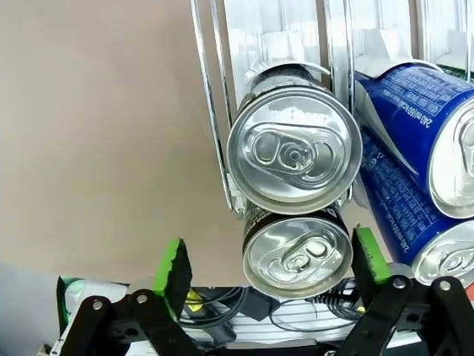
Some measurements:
To grasp the tall black cola can, what opening width is needed? -> 5.2 centimetres wide.
how far away is the tall black cola can from the camera in this shot -> Close to 13.5 centimetres.
